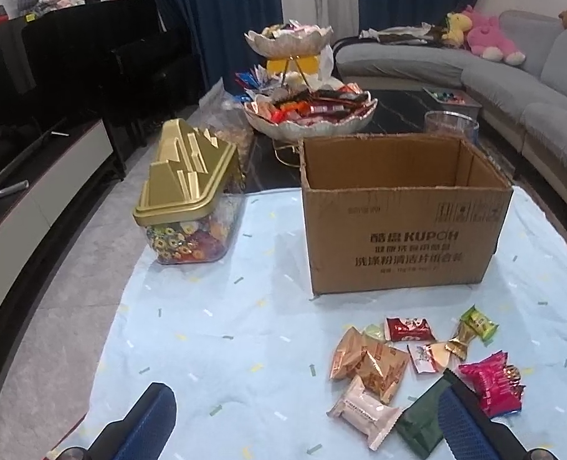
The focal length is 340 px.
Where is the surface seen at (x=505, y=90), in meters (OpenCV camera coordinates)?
(1.035, -0.737, 1.303)

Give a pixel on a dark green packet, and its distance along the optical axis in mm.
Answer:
[421,423], 269 mm

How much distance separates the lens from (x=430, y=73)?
1.790 m

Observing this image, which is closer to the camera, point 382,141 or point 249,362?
point 249,362

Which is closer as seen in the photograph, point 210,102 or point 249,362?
point 249,362

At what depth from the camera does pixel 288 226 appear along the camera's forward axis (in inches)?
21.42

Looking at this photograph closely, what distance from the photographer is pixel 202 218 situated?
18.07 inches

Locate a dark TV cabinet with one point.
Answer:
(4, 215)

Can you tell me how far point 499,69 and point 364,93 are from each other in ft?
5.238

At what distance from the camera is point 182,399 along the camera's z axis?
1.078 feet

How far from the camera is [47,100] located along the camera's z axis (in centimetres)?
146.3

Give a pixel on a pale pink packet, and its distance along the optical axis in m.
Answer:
(365, 412), 0.271 m

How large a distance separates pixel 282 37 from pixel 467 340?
64.5 centimetres

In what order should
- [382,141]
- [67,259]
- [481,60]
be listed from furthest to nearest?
[481,60], [67,259], [382,141]

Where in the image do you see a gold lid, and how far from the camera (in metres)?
(191,193), 0.450 metres

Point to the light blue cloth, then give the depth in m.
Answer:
[227,359], 0.364 m

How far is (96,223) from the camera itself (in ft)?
4.883

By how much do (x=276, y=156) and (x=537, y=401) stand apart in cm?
67.6

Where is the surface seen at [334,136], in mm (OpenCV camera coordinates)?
(66, -128, 447)

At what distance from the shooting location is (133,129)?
209.3cm

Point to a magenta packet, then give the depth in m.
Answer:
[493,384], 0.263 m

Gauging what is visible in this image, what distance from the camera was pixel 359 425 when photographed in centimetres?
27.1

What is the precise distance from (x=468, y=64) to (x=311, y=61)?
3.829ft
